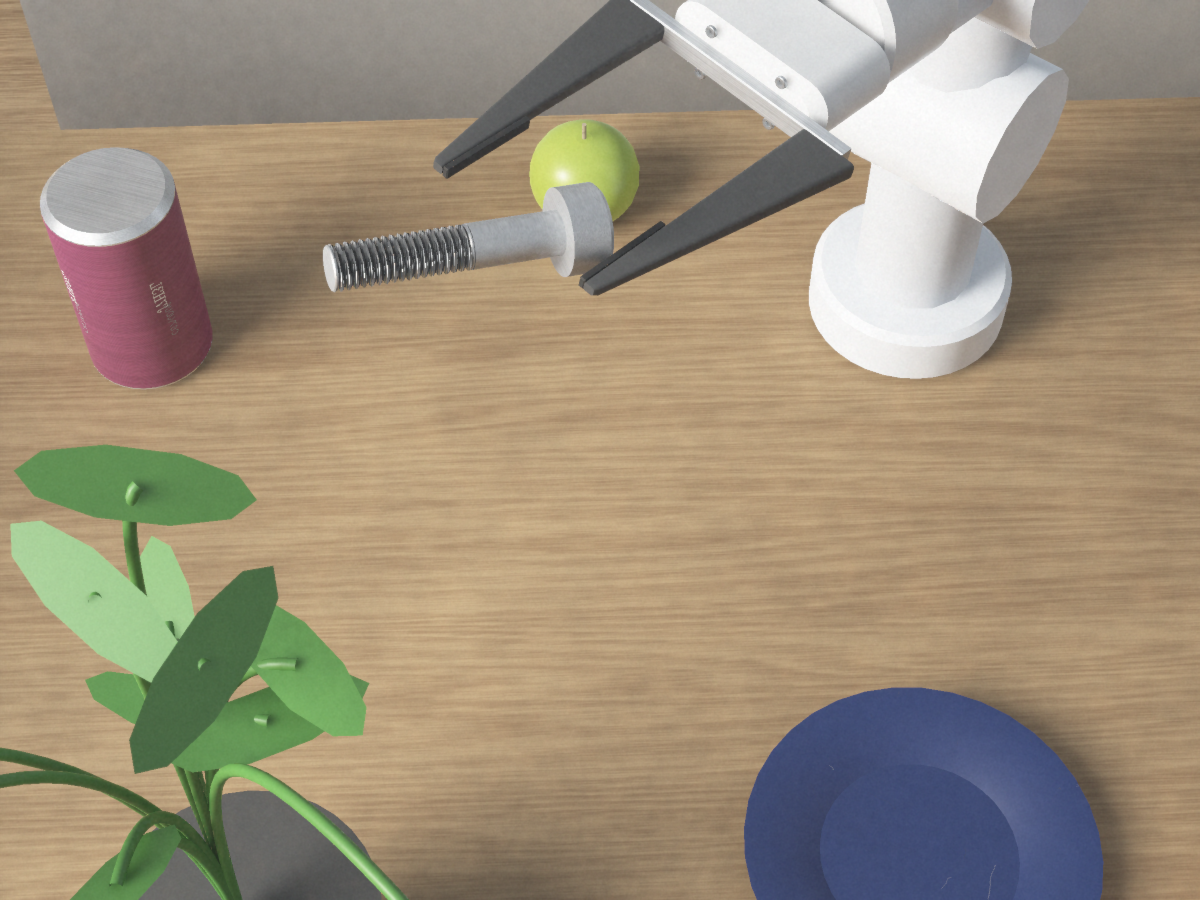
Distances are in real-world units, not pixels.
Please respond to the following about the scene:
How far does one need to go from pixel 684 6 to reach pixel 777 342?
1.158 feet

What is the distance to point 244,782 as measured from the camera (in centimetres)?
89.0

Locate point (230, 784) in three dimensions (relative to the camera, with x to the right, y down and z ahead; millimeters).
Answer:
(-171, 155, 889)

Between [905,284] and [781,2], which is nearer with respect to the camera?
[781,2]

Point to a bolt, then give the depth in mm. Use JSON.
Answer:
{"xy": [484, 244], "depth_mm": 629}

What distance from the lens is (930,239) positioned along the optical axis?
0.97 meters

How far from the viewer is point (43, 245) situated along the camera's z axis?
1.08 metres

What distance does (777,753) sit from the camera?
883 mm

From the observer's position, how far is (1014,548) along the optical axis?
3.168 ft

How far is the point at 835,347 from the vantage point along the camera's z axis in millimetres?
1034

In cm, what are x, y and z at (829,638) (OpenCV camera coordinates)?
(11.2, 9.2, 93.5)

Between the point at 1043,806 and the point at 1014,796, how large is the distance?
14 millimetres

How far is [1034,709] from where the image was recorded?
35.92 inches

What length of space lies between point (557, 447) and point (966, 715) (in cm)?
25.4

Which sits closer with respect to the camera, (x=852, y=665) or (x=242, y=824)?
(x=242, y=824)

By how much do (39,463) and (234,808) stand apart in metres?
0.29

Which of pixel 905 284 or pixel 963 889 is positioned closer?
pixel 963 889

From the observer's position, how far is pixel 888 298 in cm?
101.2
